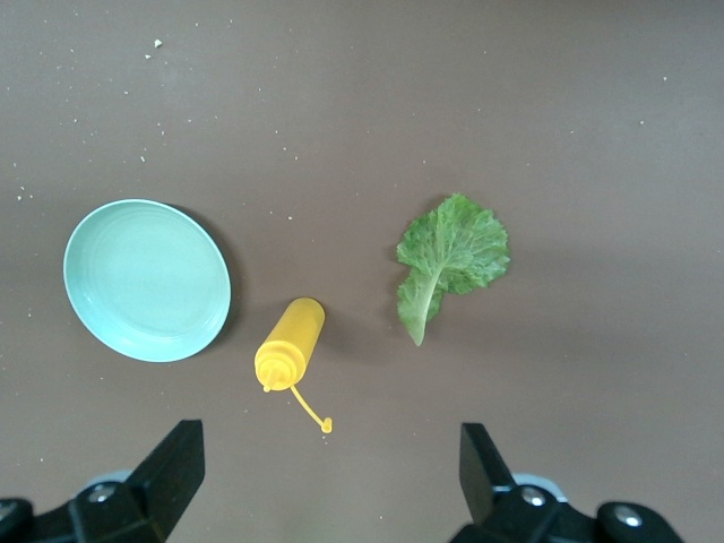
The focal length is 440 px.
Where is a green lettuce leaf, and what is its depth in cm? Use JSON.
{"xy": [453, 255], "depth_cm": 48.6}
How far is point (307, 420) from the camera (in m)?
0.574
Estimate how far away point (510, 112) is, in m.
0.461
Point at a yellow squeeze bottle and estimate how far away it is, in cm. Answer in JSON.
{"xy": [291, 343], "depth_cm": 40.6}
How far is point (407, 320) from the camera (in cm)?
49.7
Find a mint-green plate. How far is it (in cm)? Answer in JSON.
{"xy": [147, 279], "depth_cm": 52.7}
